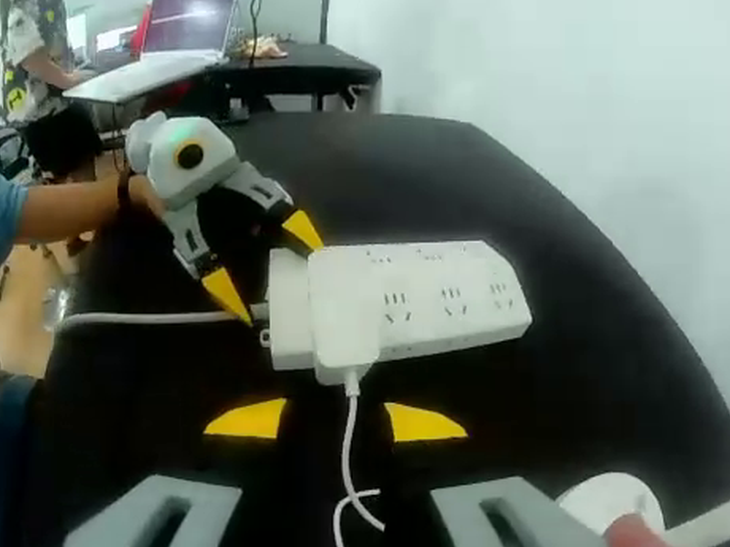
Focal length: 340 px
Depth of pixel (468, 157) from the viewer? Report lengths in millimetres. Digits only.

548

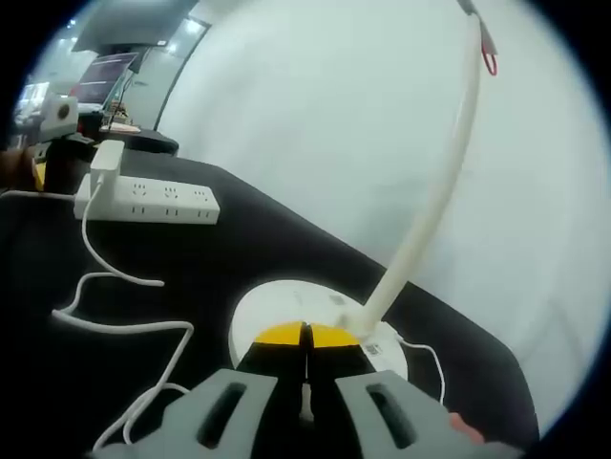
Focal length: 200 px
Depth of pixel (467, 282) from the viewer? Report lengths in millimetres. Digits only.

312

